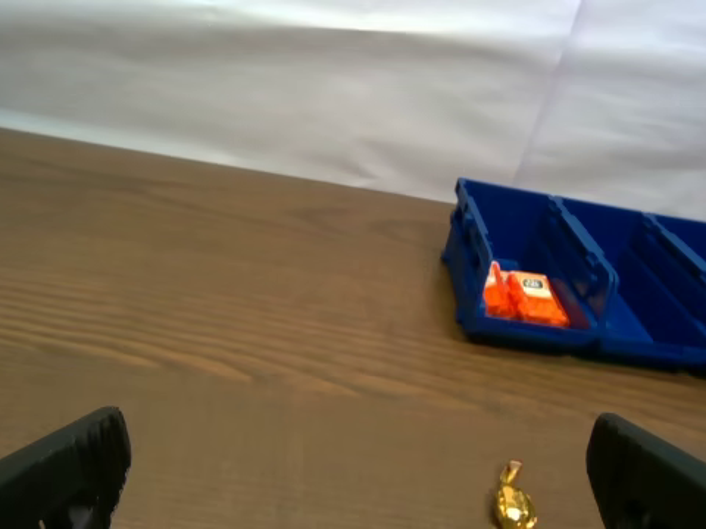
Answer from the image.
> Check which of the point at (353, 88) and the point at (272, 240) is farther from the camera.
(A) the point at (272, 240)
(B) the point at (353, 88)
B
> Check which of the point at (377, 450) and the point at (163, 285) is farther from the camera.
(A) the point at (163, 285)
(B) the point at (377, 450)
A
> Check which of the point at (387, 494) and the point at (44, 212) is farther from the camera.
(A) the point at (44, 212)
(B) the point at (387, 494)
A
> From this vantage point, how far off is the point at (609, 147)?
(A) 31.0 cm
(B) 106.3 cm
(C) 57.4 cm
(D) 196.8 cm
C
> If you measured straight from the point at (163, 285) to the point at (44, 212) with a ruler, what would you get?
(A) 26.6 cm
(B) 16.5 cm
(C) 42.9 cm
B
